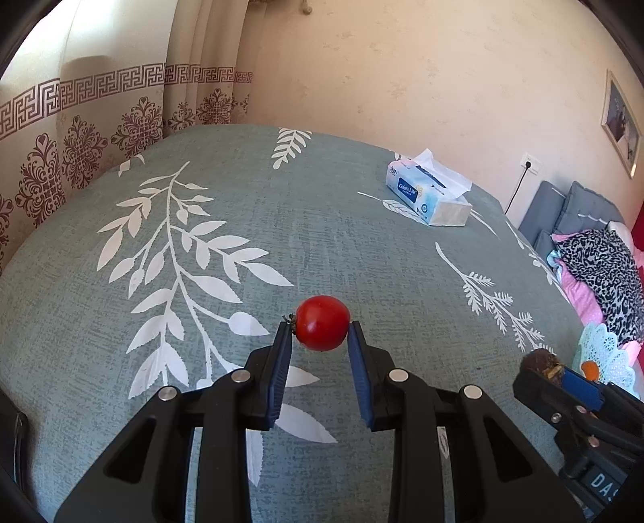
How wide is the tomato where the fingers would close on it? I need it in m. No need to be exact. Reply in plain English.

Something like 0.03 m.

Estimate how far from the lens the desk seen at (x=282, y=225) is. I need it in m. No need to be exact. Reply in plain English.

The desk sits about 0.25 m away.

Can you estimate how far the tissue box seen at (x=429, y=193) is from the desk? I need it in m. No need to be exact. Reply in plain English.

Approximately 0.20 m.

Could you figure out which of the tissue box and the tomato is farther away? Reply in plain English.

The tissue box, by depth.

